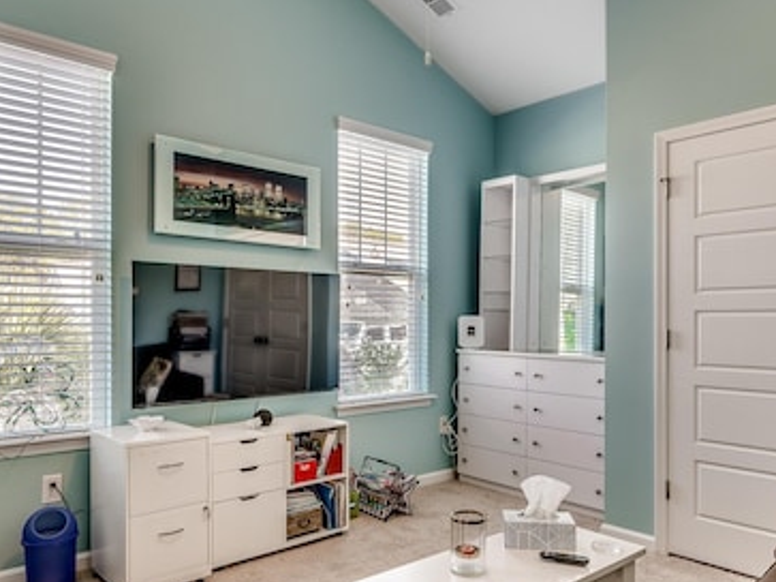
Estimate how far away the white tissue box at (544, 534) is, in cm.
198.4
